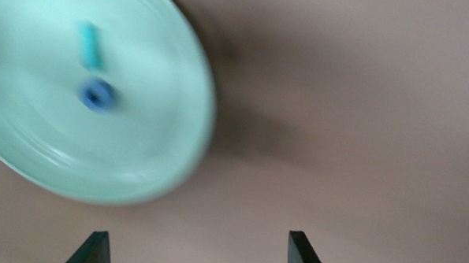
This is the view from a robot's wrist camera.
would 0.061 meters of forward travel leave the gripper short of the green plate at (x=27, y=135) yes
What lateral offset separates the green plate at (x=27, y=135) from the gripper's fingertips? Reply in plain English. The left/right displacement of the green plate at (x=27, y=135) relative to the tool tip is 0.150 meters left.
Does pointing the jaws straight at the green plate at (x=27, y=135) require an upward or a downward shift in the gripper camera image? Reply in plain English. From the wrist cam's viewpoint, getting the tool on the green plate at (x=27, y=135) means going up.
